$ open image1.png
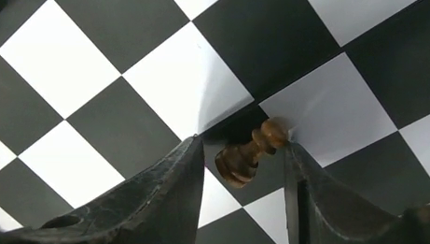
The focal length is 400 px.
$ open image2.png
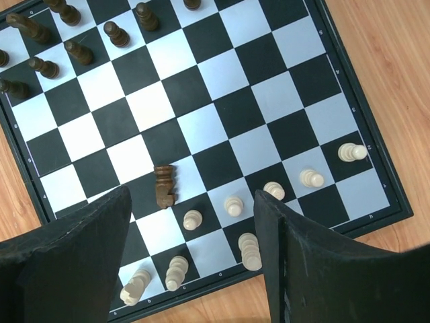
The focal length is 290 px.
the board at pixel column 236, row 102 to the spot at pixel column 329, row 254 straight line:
20.7 cm
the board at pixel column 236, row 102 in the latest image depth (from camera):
25.6 cm
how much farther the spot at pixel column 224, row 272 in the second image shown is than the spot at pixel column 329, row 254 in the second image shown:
20.0 cm
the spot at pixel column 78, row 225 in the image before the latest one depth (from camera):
7.6 cm
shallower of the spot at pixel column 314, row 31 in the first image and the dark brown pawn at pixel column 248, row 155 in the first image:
The spot at pixel column 314, row 31 in the first image
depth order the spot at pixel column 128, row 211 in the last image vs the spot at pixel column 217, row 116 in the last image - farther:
The spot at pixel column 217, row 116 in the last image
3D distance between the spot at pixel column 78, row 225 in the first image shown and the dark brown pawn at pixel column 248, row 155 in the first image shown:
8.0 cm
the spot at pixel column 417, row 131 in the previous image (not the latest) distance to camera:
13.4 cm
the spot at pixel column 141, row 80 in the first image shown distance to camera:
15.1 cm
